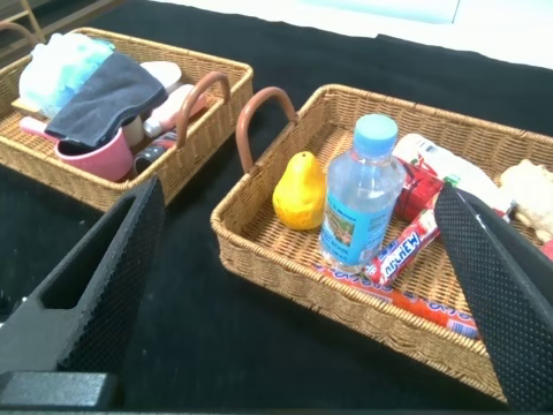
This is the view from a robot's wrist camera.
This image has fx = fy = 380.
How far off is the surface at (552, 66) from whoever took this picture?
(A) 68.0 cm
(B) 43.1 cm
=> A
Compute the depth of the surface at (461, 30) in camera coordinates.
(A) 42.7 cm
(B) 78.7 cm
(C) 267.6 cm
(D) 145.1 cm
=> B
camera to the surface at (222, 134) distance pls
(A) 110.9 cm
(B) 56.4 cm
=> B
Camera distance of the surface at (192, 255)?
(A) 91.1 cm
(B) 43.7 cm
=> B
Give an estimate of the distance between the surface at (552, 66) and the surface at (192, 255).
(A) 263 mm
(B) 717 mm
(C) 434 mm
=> B
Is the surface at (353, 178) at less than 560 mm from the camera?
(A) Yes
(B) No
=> A
